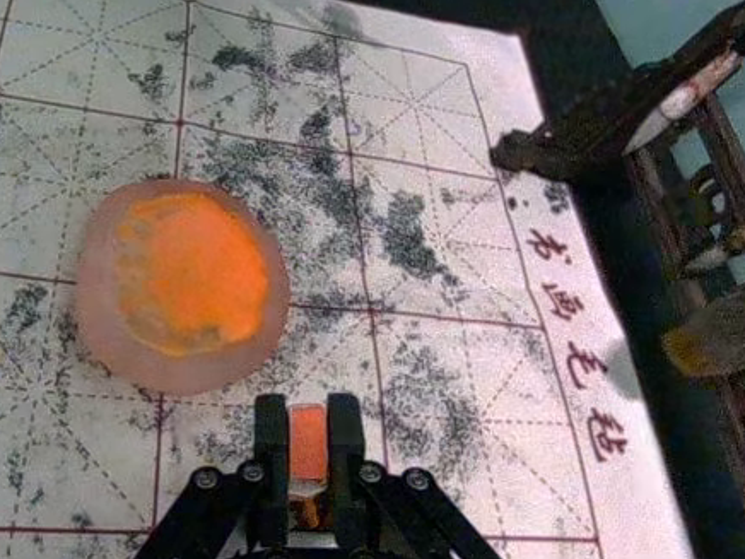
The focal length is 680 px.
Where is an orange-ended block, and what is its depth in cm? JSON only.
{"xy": [306, 419], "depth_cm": 15.9}
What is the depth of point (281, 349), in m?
0.308
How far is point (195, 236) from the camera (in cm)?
31.0
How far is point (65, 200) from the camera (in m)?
0.316
